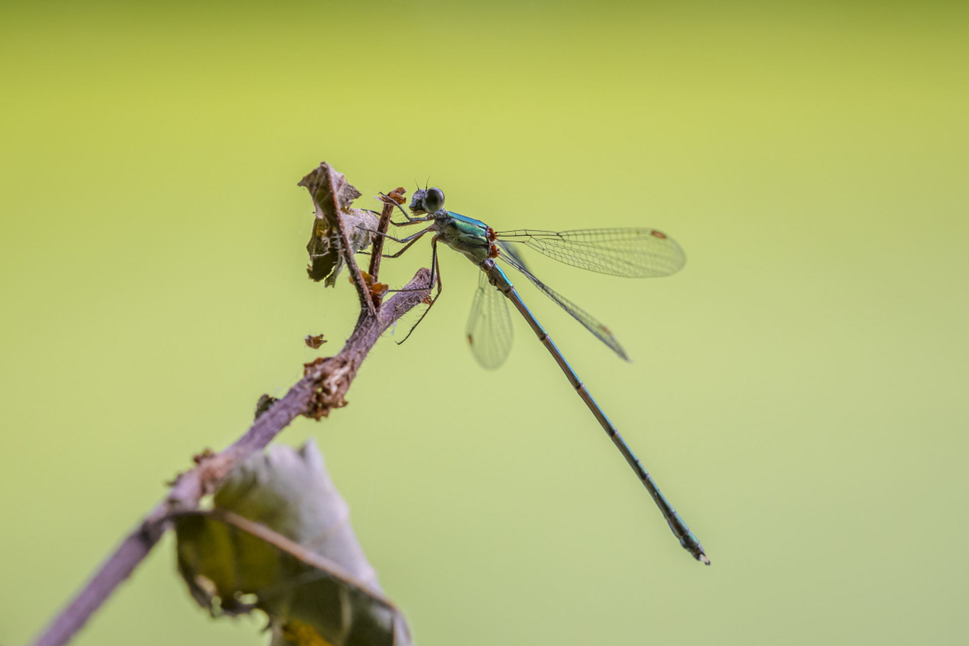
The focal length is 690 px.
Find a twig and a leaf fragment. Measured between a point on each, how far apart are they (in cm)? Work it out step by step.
Twig: pixel (381, 238), depth ≈ 6.7 cm
Leaf fragment: pixel (330, 220), depth ≈ 6.2 cm
Gap in the image plane ≈ 0.4 cm
Depth gap = 6.7 - 6.2 = 0.5 cm
Straight-line distance = √(gap in the image plane² + depth gap²) = √(0.4² + 0.5²) = 0.6 cm
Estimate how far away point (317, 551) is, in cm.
4.3
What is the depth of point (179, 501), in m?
0.041
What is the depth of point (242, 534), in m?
0.042
